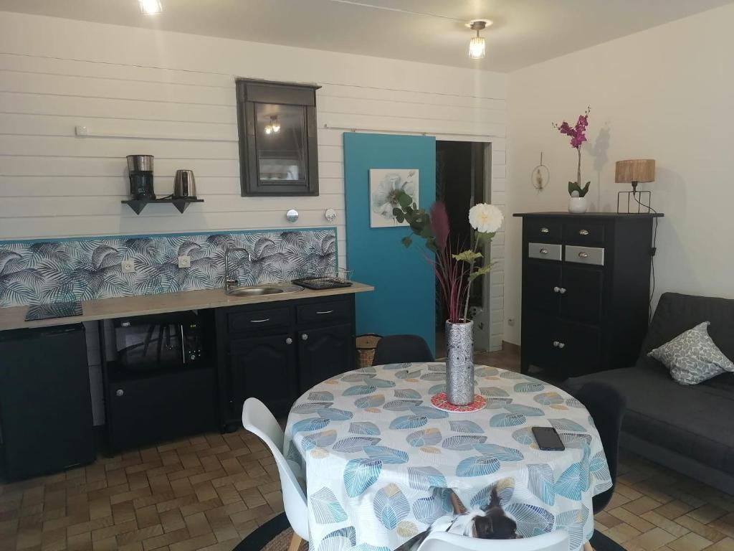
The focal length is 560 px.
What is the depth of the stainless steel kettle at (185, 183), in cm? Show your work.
Opposite edges: (185, 169), (185, 197)
Physical span: about 19.0 cm
Span in pixels = 197 - 169 = 28 px
Depth = focal length * physical span / span in pixels = 560 * 19.0 / 28 = 380.0 cm
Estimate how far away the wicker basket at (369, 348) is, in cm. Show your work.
Opposite edges: (368, 333), (368, 366)
Physical span: about 25.7 cm
Span in pixels = 366 - 333 = 33 px
Depth = focal length * physical span / span in pixels = 560 * 25.7 / 33 = 436.1 cm
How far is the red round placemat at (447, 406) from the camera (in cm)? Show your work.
Opposite edges: (431, 401), (486, 404)
Physical span: about 20.8 cm
Span in pixels = sqrt((486 - 431)^2 + (404 - 401)^2) = 55 px
Depth = focal length * physical span / span in pixels = 560 * 20.8 / 55 = 211.8 cm
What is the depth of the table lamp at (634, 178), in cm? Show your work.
Opposite edges: (638, 158), (638, 211)
Physical span: about 36.0 cm
Span in pixels = 211 - 158 = 53 px
Depth = focal length * physical span / span in pixels = 560 * 36.0 / 53 = 380.4 cm
